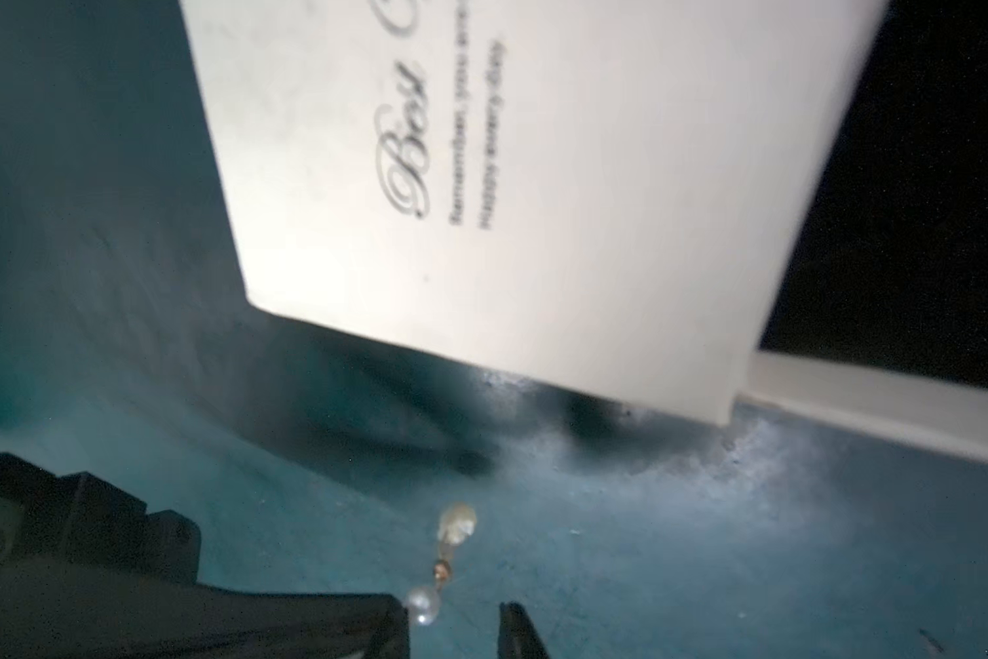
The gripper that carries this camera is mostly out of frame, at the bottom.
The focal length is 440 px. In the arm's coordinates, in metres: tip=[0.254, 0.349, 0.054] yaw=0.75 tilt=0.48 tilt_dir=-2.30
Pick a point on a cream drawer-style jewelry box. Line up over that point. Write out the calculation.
Cream drawer-style jewelry box: pixel (539, 188)
Going straight down, the gripper lands at: (508, 504)
Error right in the image ≈ 0.010 m
Error up in the image ≈ 0.083 m
Image right, in the arm's axes = (cos(yaw), sin(yaw)) = (cos(0.75), sin(0.75)) = (0.732, 0.682)
Image up, in the arm's axes = (-sin(yaw), cos(yaw)) = (-0.682, 0.732)
Move = error right × image right + error up × image up = 0.010 × (0.732, 0.682) + 0.083 × (-0.682, 0.732) = (-0.049, 0.068) m
New position = tip + move = (0.254, 0.349) + (-0.049, 0.068) = (0.205, 0.417) m
Length of the move = √((-0.049)² + 0.068²) = 0.084 m
Lined up before the move (within 0.02 m)? 0.084 ≥ 0.02, so no
